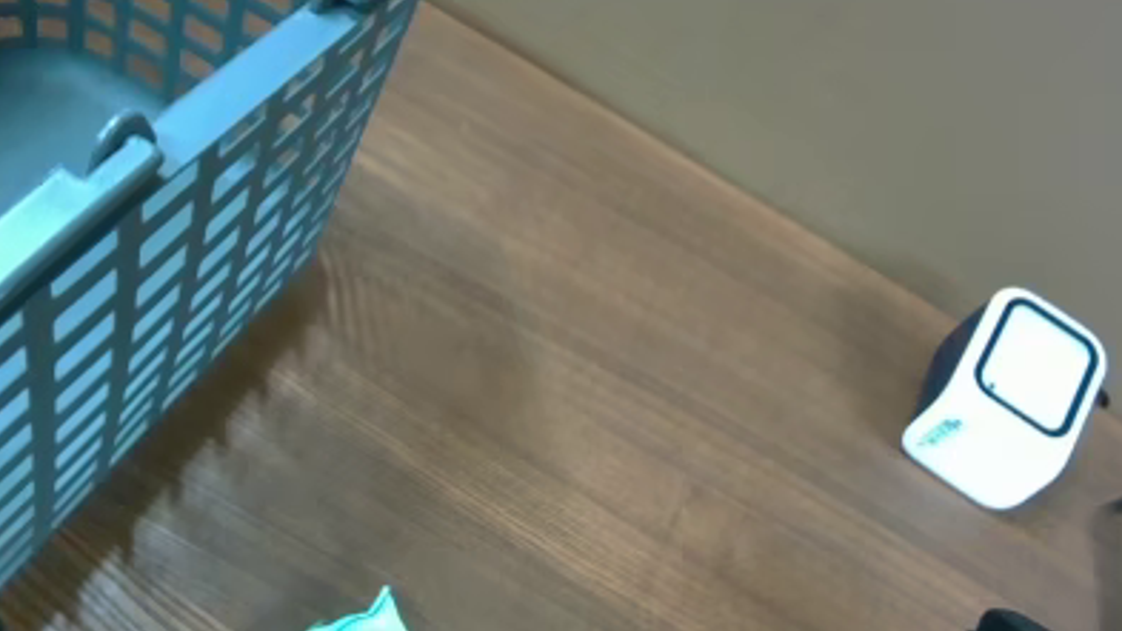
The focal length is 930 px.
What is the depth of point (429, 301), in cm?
58.3
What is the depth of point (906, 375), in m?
0.682
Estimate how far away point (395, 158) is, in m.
0.647
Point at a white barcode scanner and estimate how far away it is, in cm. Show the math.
Position in the image: (1017, 375)
Endpoints: (949, 485), (1063, 314)
Size in the image = √((1063 − 949)² + (485 − 314)²) = 206 px
Actual size ≈ 14.0 cm
Depth = focal length × actual size ÷ size in the image = 930 × 14.0 ÷ 206 = 63.2 cm
